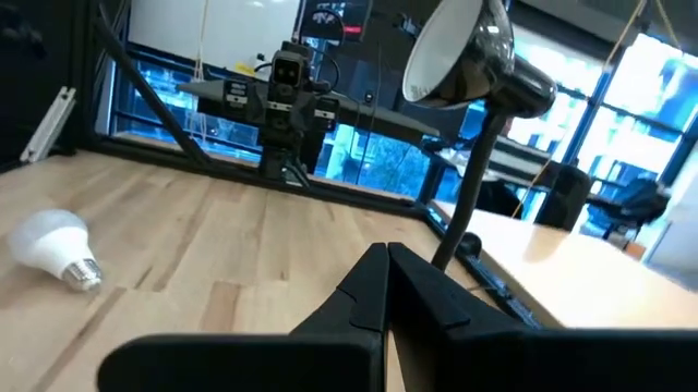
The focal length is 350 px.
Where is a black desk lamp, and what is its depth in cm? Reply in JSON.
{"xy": [466, 69], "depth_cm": 32.6}
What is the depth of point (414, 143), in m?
1.152
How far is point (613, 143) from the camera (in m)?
4.023
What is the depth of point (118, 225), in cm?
45.1
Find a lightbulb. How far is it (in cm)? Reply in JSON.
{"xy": [47, 240], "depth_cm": 32.5}
